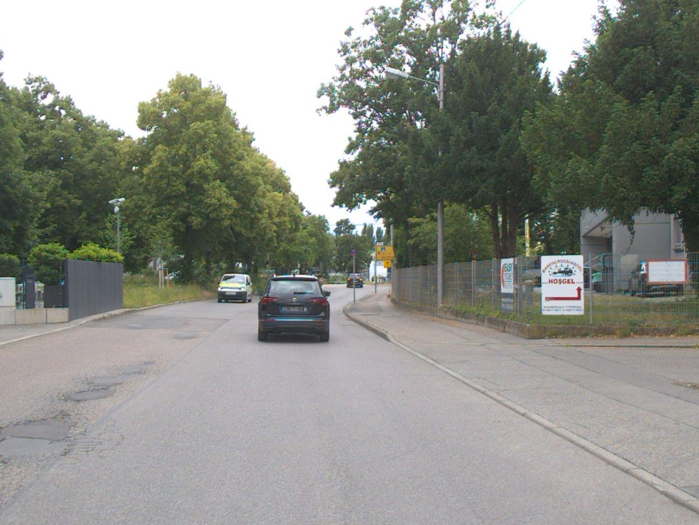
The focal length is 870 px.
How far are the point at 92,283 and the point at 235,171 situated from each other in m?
31.9

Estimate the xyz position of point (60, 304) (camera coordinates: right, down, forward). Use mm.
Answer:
(-9400, 1283, 27874)

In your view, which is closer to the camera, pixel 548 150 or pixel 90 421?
pixel 90 421

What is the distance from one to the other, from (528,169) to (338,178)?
1751cm

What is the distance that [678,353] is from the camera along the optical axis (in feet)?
52.2

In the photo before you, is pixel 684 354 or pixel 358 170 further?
pixel 358 170

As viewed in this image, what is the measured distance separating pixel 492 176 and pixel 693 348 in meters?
12.2

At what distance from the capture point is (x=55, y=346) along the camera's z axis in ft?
65.8

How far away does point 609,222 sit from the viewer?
25.5 meters

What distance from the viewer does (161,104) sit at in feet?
208

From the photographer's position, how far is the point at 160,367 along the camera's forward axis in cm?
1536

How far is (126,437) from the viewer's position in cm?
833

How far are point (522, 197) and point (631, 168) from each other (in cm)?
783

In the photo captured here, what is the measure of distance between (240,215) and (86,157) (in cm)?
1193

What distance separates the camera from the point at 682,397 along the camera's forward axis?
442 inches

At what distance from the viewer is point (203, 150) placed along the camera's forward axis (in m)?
60.2

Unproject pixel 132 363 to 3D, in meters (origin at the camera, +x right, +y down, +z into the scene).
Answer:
(-4.09, 1.81, 16.25)

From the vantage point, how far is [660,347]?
674 inches

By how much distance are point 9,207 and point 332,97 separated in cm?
1889

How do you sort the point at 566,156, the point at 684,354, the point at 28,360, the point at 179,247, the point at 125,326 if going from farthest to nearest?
the point at 179,247
the point at 125,326
the point at 566,156
the point at 28,360
the point at 684,354

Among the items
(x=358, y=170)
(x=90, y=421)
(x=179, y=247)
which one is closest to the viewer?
(x=90, y=421)

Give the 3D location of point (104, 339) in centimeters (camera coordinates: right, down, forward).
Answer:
(-654, 196, 2294)

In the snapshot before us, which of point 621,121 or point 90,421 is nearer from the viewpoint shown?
point 90,421
